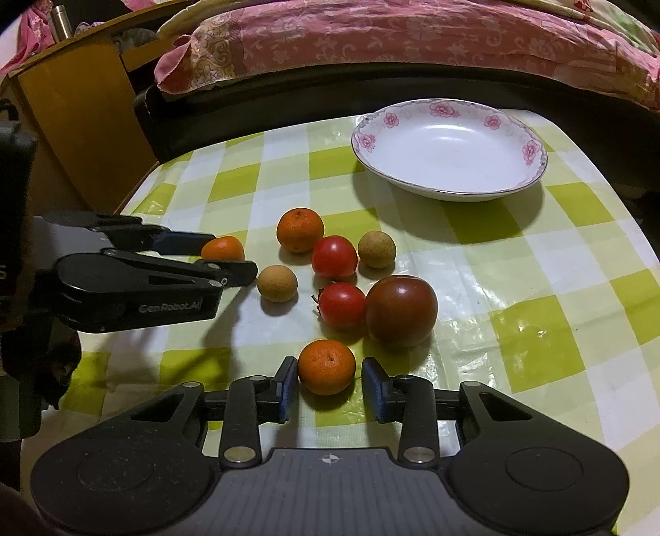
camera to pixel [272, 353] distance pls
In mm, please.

Looks like 185 millimeters.

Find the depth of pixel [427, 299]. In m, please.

Estimated at 0.150 meters.

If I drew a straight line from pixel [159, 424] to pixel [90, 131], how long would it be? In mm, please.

Roughly 850 millimeters in a straight line.

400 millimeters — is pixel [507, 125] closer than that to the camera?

yep

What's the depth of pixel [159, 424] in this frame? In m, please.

Roughly 0.061 meters from the viewpoint.

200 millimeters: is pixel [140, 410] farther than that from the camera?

nope

